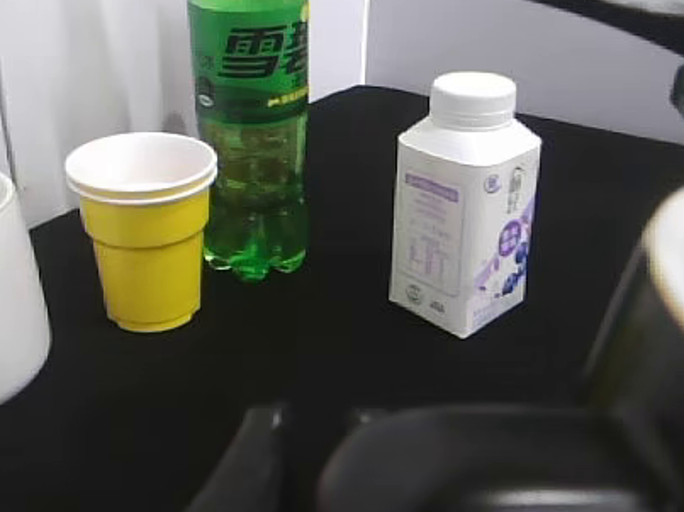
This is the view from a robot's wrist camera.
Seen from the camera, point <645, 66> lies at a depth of 66.2 cm.
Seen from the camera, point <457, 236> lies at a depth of 39.7 cm.
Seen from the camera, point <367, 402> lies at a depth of 37.2 cm.
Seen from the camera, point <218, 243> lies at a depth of 45.9 cm.
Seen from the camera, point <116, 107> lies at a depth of 55.1 cm.
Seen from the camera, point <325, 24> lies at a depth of 72.1 cm.
